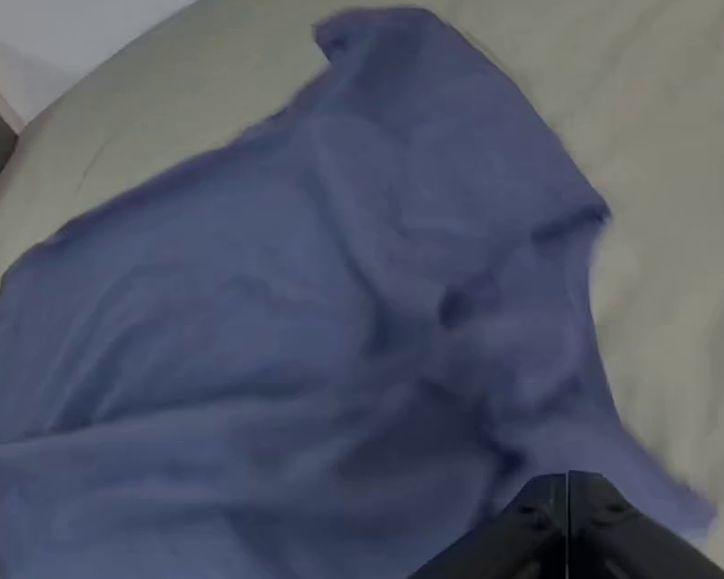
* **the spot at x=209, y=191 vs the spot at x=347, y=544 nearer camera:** the spot at x=347, y=544
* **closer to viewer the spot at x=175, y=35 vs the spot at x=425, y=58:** the spot at x=425, y=58
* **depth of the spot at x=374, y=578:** 19.7cm
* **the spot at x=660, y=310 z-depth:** 20.7cm
